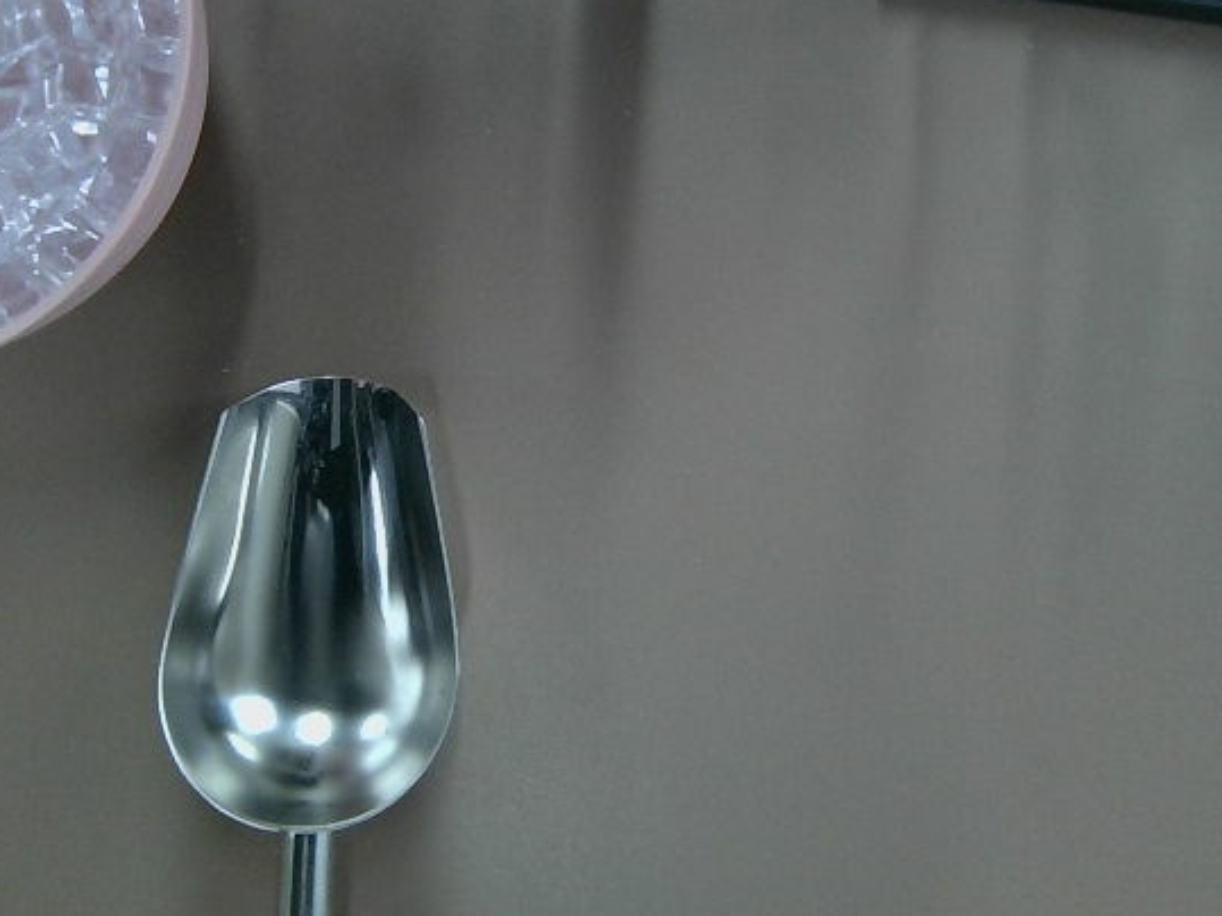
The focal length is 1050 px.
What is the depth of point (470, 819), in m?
0.387
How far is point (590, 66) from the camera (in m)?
0.383
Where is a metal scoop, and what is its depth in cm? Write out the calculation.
Position in the image: (307, 665)
Edge pixels: (164, 647), (454, 647)
Apparent size = 454 - 164 = 290 px
True size ≈ 9.6 cm
Depth = focal length · true size / apparent size = 1050 · 9.6 / 290 = 34.8 cm
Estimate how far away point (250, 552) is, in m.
0.354
